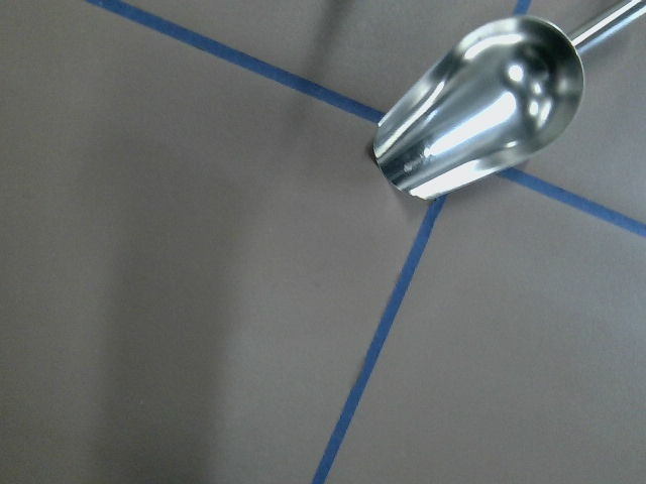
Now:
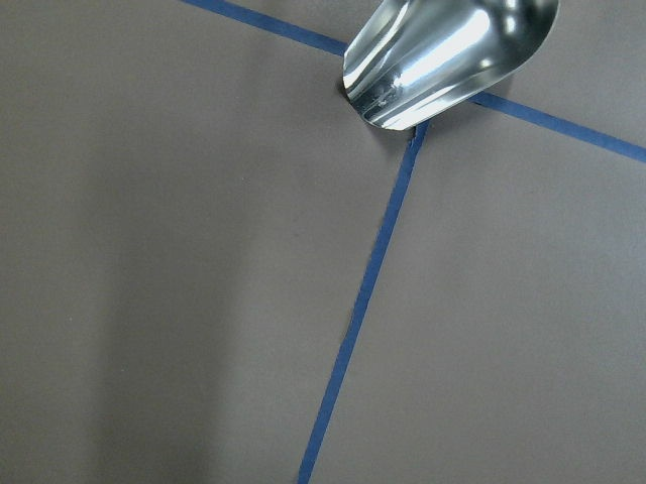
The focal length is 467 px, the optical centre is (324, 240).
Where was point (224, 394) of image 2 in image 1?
[238, 430]
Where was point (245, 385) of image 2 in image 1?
[259, 423]
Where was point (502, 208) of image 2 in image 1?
[511, 272]
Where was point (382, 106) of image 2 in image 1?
[408, 173]
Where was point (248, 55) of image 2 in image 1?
[286, 114]
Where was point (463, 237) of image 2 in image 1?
[474, 297]
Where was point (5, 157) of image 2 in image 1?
[45, 194]
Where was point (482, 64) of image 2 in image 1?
[507, 141]
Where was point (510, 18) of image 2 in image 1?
[534, 102]
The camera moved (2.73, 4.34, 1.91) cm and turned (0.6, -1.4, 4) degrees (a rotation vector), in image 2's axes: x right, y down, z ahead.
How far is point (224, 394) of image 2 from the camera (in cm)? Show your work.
In image 1: (238, 430)
Lens distortion: small
Corrected for the turn = (238, 430) rotated by (-0.6, 1.4, -4) degrees = (263, 440)
Shift in y = 440 − 394 = 46 px
Pixels from centre = 440 − 240 = 200 px
Depth = (focal length × move down − pixels from centre × move ahead) ÷ shift = (467 × 4.34 − 200 × 1.91) ÷ 46 = (2026.78 − 382) ÷ 46 = 1644.78 ÷ 46 = 35.8 cm
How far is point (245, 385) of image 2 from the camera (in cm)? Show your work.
In image 1: (259, 423)
Lens distortion: small
Corrected for the turn = (259, 423) rotated by (-0.6, 1.4, -4) degrees = (283, 432)
Shift in y = 432 − 385 = 47 px
Pixels from centre = 432 − 240 = 192 px
Depth = (focal length × move down − pixels from centre × move ahead) ÷ shift = (467 × 4.34 − 192 × 1.91) ÷ 47 = (2026.78 − 366.72) ÷ 47 = 1660.06 ÷ 47 = 35.3 cm
